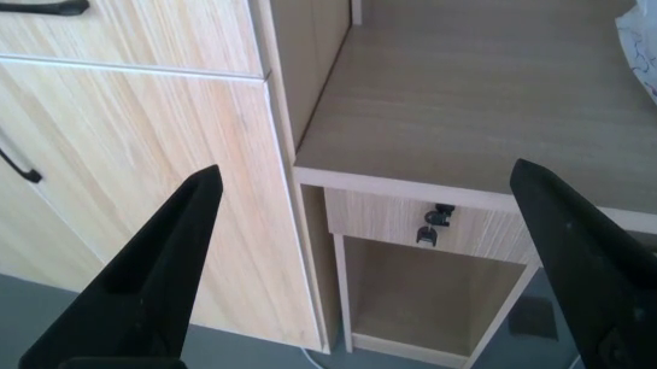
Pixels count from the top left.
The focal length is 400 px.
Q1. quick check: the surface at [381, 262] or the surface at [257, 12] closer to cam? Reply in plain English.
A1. The surface at [257, 12] is closer to the camera.

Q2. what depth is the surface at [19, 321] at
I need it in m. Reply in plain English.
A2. 1.171 m from the camera.

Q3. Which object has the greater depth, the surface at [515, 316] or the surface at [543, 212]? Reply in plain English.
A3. That would be the surface at [515, 316].

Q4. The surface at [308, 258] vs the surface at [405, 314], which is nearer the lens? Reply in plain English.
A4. I'd say the surface at [308, 258].

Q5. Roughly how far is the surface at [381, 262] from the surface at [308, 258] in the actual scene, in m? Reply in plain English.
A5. They're about 0.413 m apart.

